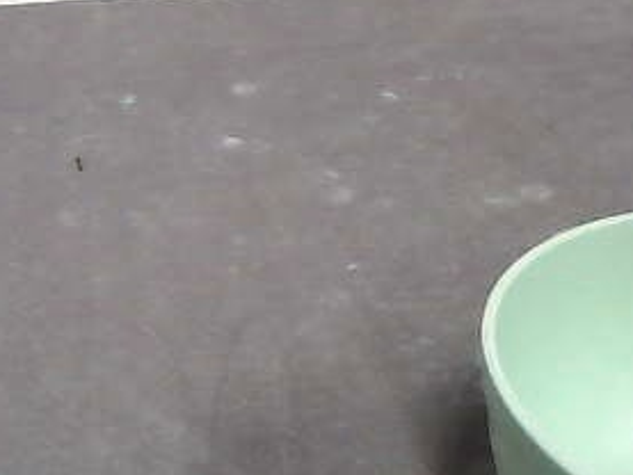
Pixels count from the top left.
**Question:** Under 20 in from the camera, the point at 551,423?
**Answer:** Yes

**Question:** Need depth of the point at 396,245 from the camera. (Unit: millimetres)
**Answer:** 449 mm

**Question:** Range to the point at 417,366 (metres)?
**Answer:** 0.37 m

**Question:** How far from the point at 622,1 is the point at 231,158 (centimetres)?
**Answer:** 35 cm

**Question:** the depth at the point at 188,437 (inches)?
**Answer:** 13 in

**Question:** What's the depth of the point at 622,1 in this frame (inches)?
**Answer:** 30 in

